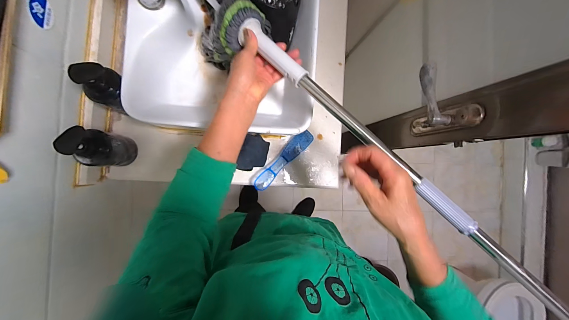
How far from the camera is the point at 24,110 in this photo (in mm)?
372

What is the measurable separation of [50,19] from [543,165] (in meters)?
2.151

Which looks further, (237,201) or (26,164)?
(237,201)

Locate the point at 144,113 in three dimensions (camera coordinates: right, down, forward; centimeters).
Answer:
(-28.1, -9.3, 48.2)

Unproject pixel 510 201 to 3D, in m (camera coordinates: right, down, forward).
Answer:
(1.366, 0.251, 1.455)

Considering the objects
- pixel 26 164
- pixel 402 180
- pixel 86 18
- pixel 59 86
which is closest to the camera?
pixel 402 180

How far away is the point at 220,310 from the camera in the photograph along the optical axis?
0.202 metres

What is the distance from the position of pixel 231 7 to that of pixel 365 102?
0.572 meters

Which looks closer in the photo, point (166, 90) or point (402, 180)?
point (402, 180)

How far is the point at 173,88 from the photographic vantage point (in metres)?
0.524

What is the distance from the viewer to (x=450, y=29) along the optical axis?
0.653 meters

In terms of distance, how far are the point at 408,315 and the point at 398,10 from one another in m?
0.704

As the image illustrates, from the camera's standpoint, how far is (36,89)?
1.288ft

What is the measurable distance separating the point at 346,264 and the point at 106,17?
698 mm

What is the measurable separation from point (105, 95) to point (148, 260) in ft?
1.260

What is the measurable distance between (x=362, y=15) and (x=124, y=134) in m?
0.778

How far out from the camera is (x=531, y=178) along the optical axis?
1.419 metres

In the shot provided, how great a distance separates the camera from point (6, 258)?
14.37 inches

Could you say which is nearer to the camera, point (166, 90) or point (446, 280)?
point (446, 280)

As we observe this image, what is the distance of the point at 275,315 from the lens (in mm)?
205

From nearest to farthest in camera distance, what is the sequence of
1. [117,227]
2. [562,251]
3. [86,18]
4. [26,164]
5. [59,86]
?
[26,164] < [59,86] < [86,18] < [117,227] < [562,251]

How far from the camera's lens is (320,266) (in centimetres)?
27.2

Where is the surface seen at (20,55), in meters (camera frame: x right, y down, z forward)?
(-0.397, -0.157, 0.362)
